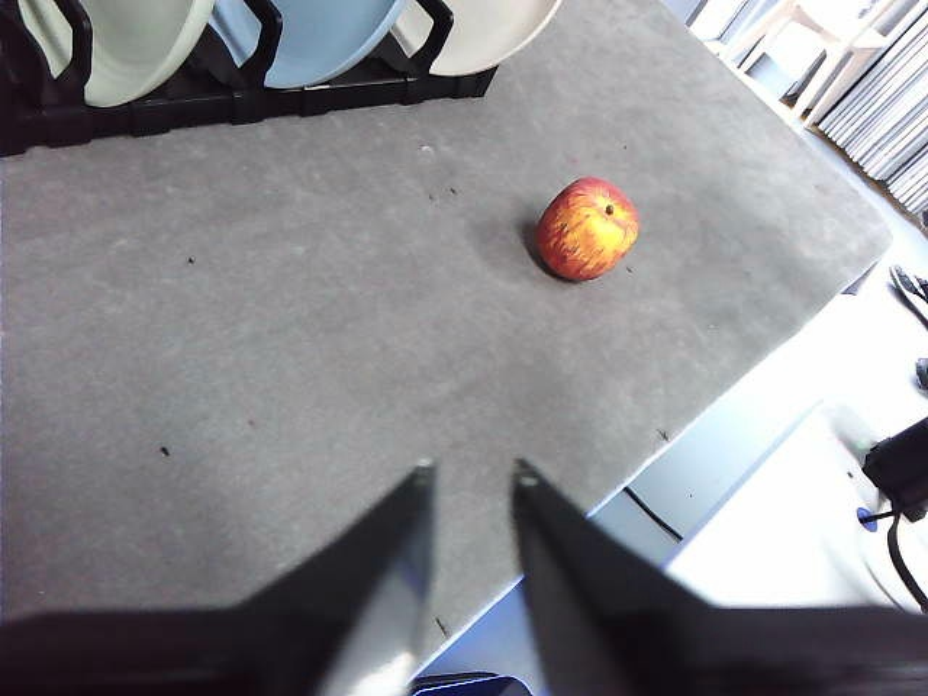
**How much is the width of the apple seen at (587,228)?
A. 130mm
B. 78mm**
B

